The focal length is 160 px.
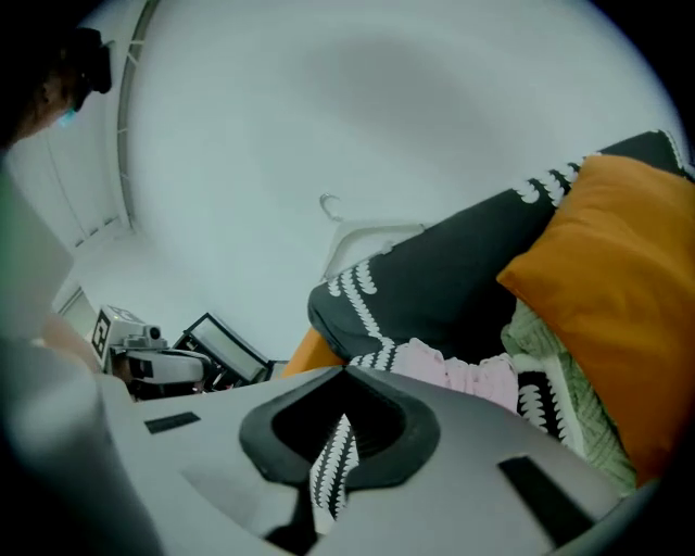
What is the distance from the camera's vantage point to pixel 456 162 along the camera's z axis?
10.54 inches

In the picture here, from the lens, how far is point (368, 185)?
0.368 meters

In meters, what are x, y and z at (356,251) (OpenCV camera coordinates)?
(0.020, -0.091, 0.494)

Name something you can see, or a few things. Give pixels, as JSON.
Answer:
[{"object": "green fabric", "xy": [594, 425]}, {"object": "cloth", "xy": [467, 375]}]

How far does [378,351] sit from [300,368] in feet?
0.945

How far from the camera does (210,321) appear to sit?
122.0 centimetres

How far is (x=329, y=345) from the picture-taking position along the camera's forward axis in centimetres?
63.1

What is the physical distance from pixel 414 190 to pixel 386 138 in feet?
0.441

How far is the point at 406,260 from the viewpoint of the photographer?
40.4cm

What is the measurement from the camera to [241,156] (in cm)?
42.2

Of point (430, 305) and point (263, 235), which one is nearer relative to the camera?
point (430, 305)

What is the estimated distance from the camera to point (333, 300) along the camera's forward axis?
57.0 cm

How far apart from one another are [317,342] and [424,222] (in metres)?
0.549

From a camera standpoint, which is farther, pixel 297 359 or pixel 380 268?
pixel 297 359

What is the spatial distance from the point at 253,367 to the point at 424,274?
1.606m

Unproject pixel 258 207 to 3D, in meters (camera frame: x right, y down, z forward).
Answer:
(-0.328, -0.265, 0.519)

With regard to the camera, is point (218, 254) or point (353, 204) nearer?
point (353, 204)

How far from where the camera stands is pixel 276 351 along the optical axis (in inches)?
42.71
